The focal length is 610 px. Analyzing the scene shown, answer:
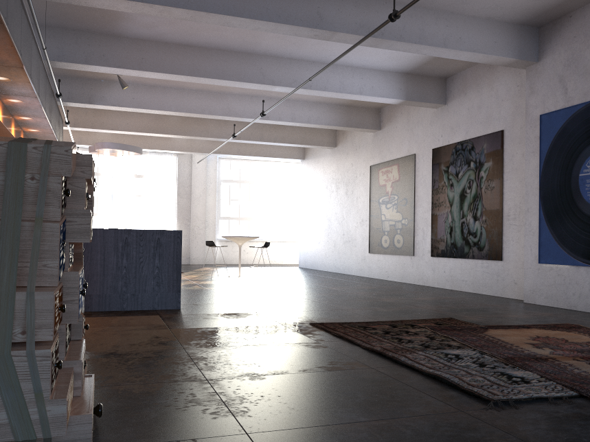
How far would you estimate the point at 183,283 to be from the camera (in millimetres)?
11820

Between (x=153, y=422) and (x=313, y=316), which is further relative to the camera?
(x=313, y=316)

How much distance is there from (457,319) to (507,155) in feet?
13.0

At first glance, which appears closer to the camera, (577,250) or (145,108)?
(577,250)

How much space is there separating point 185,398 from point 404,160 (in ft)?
33.7

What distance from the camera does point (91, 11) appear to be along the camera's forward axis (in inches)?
341

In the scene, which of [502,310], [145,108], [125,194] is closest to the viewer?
[502,310]

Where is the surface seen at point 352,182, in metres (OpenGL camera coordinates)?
(1.48, 1.00, -15.71)

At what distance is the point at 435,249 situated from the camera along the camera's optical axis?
11.5m

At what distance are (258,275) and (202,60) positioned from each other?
20.5 feet

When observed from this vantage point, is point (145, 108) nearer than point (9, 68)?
No

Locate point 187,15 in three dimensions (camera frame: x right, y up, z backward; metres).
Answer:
(-1.25, 2.40, -7.26)

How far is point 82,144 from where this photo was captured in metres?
17.7

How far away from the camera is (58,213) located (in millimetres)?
2475

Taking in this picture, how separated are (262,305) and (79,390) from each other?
539 cm

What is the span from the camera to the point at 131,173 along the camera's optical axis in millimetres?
20718

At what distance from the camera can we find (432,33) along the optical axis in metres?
8.01

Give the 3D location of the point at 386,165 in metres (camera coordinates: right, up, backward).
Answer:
(2.08, 1.27, -13.75)

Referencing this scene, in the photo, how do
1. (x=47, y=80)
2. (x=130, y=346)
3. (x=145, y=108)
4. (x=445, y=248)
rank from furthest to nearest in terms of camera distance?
(x=145, y=108) > (x=445, y=248) > (x=47, y=80) > (x=130, y=346)

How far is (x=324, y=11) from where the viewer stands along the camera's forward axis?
298 inches

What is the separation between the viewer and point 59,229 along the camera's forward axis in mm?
2428

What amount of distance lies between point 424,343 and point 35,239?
11.3ft

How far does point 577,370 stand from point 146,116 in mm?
13313
